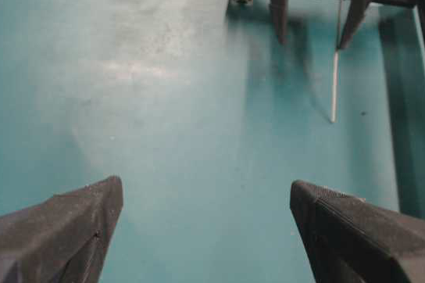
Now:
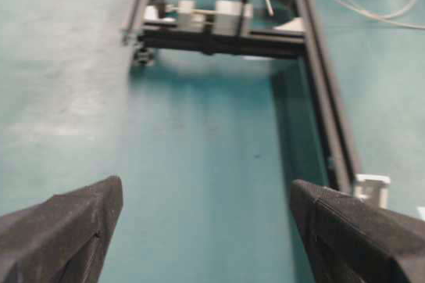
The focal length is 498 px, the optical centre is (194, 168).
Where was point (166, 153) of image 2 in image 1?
[265, 103]
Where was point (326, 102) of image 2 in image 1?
out of view
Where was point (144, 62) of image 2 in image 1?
[244, 2]
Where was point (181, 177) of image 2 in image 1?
[281, 129]
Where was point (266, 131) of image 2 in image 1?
[372, 86]
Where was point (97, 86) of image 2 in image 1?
[194, 25]
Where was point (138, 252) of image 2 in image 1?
[236, 206]
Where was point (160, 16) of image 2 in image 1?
out of view
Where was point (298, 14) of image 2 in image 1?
out of view
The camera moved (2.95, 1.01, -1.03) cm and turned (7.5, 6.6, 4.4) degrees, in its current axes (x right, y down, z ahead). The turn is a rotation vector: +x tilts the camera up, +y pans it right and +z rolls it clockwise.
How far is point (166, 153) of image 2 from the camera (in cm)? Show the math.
In image 1: (265, 103)
Lens distortion: small
Without the rotation = (265, 103) rotated by (-7.5, -6.6, -4.4) degrees = (204, 166)
Shift in x = 204 - 166 = 38 px
Pixels from centre = 204 - 194 = 10 px
Depth = (focal length * move right - pixels from centre * move ahead) / shift = (498 * 2.95 - 10 * (-1.03)) / 38 = (1469.1 - (-10.3)) / 38 = 1479.4 / 38 = 38.9 cm
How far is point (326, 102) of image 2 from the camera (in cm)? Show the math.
In image 1: out of view, so can't triangulate
Depth by eye ~ 39.5 cm
